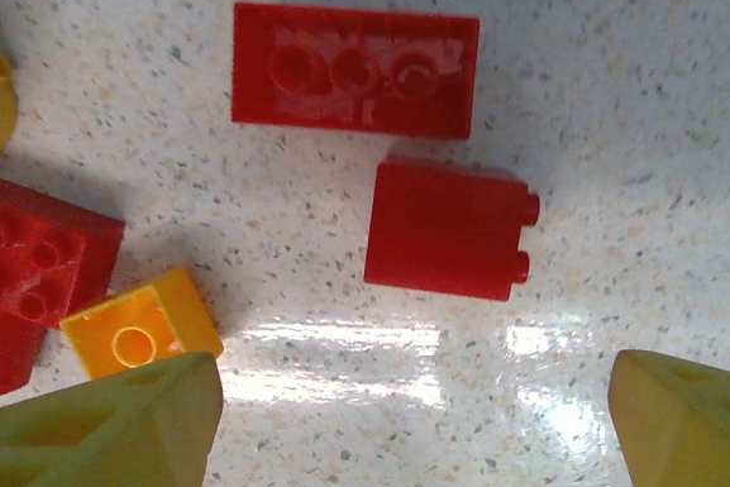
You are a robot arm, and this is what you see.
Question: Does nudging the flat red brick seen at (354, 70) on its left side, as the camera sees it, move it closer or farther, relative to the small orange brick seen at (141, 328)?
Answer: farther

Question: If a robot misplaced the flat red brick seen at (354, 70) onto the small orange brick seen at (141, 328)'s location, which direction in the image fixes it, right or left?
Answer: right

